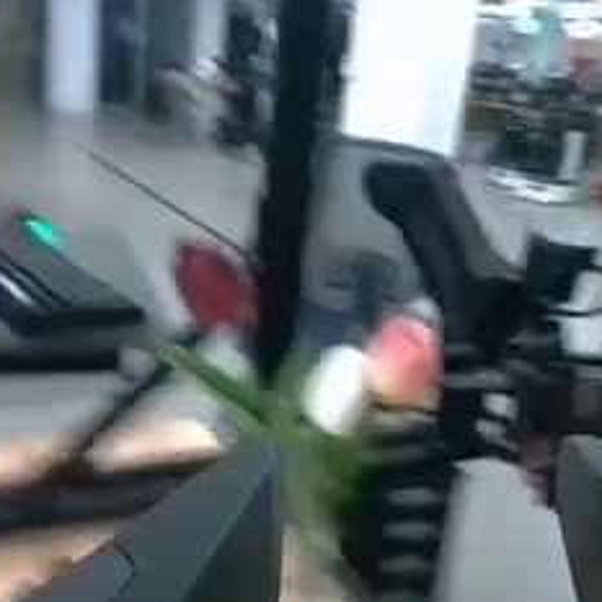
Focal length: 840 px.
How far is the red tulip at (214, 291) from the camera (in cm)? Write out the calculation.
Physical size ≈ 4.2 cm
Opposite edges: (214, 246), (214, 329)
Size in the image = 329 − 246 = 83 px
Depth = focal length × physical size ÷ size in the image = 840 × 4.2 ÷ 83 = 42.5 cm
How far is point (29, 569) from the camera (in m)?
0.674
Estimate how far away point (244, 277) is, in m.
0.413
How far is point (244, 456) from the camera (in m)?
0.099
